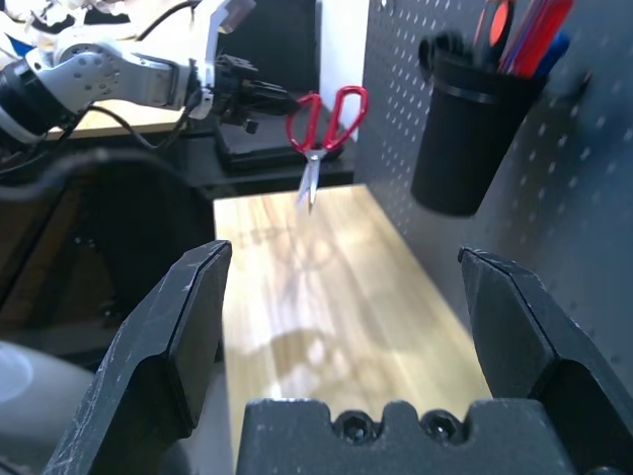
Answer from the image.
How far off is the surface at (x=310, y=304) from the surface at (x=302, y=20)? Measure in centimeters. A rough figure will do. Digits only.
129

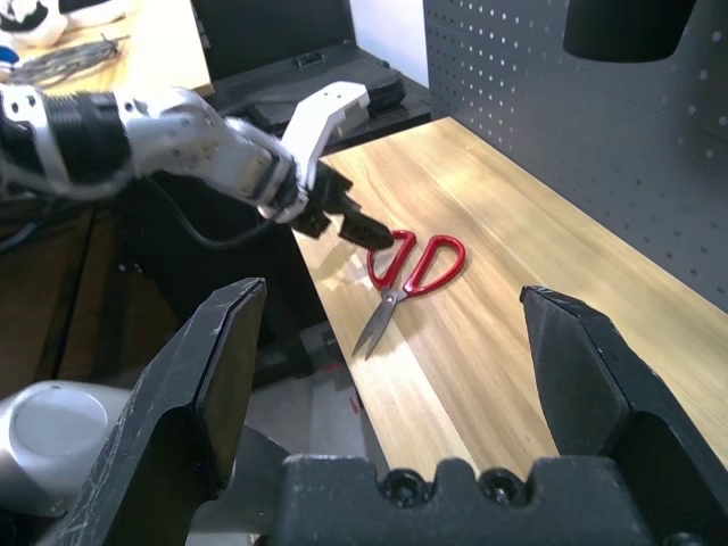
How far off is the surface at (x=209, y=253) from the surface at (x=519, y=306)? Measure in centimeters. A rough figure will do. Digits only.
72

